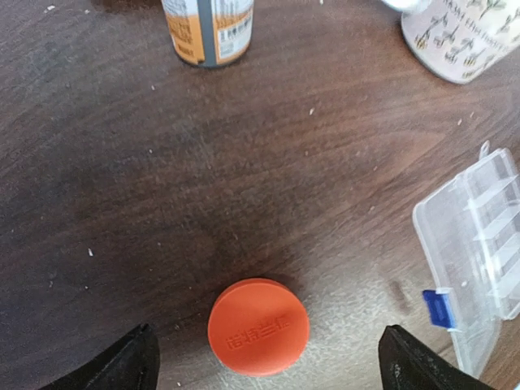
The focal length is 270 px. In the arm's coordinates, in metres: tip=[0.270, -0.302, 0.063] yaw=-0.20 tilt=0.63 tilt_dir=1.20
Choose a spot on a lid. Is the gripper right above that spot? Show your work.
Lid: pixel (258, 320)
Where the gripper would land: (261, 323)
Gap right in the image: about -0.001 m
Gap up in the image: about 0.002 m
Image right, in the arm's axes = (cos(yaw), sin(yaw)) = (cos(-0.20), sin(-0.20)) = (0.980, -0.199)
Image up, in the arm's axes = (-sin(yaw), cos(yaw)) = (0.199, 0.980)
Move = gap right * image right + gap up * image up = -0.001 * (0.980, -0.199) + 0.002 * (0.199, 0.980) = (-0.001, 0.002) m
Goal = tip + move = (0.270, -0.302) + (-0.001, 0.002) = (0.269, -0.300) m
Distance to move = sqrt((-0.001)^2 + 0.002^2) = 0.002 m
Lined up (within 0.02 m)? 0.002 < 0.02, so yes
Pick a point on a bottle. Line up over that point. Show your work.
Bottle: pixel (210, 30)
Where the gripper would land: (261, 323)
Gap right in the image: about -0.032 m
Gap up in the image: about 0.149 m
Image right, in the arm's axes = (cos(yaw), sin(yaw)) = (cos(-0.20), sin(-0.20)) = (0.980, -0.199)
Image up, in the arm's axes = (-sin(yaw), cos(yaw)) = (0.199, 0.980)
Move = gap right * image right + gap up * image up = -0.032 * (0.980, -0.199) + 0.149 * (0.199, 0.980) = (-0.002, 0.152) m
Goal = tip + move = (0.270, -0.302) + (-0.002, 0.152) = (0.268, -0.150) m
Distance to move = sqrt((-0.002)^2 + 0.152^2) = 0.152 m
Lined up to begin with (within 0.02 m)? 0.152 >= 0.02, so no
